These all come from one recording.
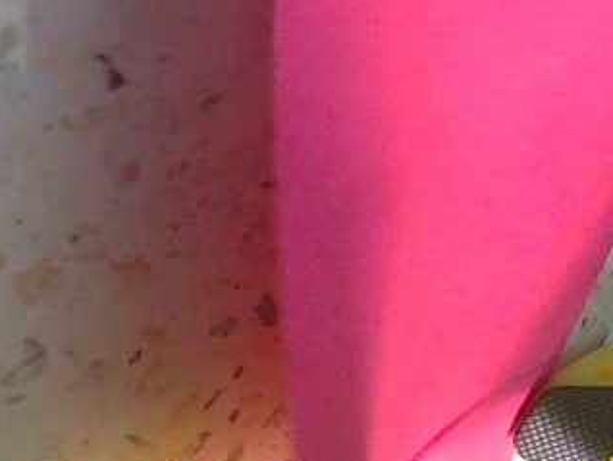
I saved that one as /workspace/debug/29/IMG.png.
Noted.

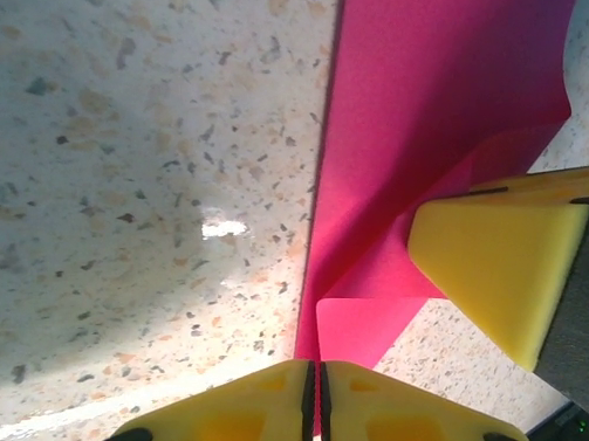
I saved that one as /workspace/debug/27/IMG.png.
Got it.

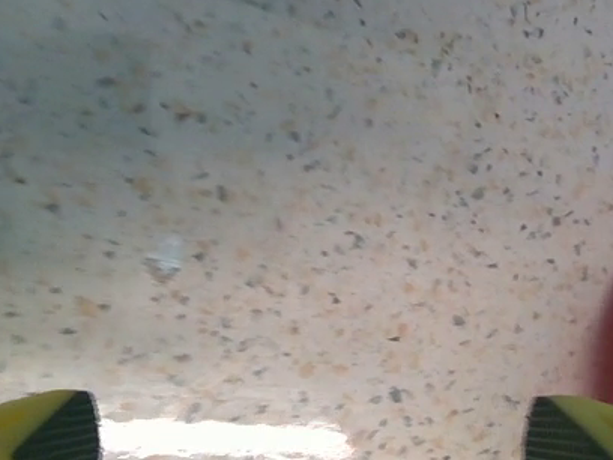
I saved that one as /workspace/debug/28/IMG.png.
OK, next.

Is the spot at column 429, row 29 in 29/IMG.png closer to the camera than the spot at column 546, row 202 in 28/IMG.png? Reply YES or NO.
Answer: YES
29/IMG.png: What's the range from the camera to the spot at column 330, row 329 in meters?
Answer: 0.084 metres
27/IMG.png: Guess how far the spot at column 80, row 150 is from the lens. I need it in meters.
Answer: 0.075 metres
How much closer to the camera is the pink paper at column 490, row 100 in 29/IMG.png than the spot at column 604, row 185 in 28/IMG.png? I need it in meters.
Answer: 0.081 metres
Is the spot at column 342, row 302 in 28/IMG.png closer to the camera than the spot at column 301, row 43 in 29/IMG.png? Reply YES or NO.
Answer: NO
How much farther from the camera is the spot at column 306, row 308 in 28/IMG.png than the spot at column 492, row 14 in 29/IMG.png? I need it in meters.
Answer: 0.061 metres
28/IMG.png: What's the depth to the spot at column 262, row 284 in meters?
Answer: 0.139 metres
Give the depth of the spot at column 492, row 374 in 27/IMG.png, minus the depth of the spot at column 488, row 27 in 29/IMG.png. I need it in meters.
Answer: 0.163 metres
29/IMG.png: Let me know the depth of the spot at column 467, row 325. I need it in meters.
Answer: 0.109 metres
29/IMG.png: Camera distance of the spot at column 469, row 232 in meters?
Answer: 0.099 metres
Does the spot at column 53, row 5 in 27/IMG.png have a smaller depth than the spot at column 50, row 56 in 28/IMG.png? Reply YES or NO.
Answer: YES
